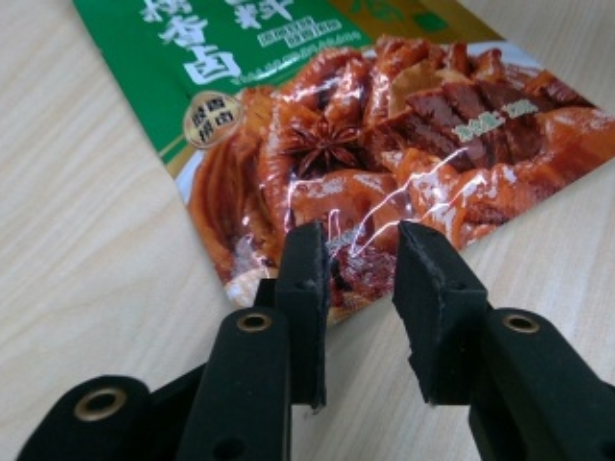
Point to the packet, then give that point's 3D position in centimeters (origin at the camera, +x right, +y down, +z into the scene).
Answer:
[418, 145], at (4.0, -3.1, 15.1)

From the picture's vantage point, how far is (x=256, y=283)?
0.429ft

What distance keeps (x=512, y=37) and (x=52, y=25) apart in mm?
221

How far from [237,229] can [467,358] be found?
87 millimetres

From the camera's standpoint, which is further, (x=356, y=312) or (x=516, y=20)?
(x=516, y=20)

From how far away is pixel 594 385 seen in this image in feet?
0.179

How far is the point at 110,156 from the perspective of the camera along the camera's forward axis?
0.545 feet

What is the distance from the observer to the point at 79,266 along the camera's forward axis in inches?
5.66

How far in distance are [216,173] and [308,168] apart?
0.034 metres

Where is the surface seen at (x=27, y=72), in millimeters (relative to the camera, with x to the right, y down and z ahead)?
(-125, -71, 191)

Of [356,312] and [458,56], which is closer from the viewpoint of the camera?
[356,312]

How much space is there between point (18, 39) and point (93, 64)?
44mm

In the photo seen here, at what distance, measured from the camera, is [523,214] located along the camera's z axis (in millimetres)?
148

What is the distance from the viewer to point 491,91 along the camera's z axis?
6.57 inches

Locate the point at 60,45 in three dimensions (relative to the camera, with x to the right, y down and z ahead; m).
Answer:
(-0.116, -0.087, 0.199)

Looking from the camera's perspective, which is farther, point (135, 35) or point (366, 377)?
point (135, 35)

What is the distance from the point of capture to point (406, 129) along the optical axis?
15.5 cm

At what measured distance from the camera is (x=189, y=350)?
12.9cm
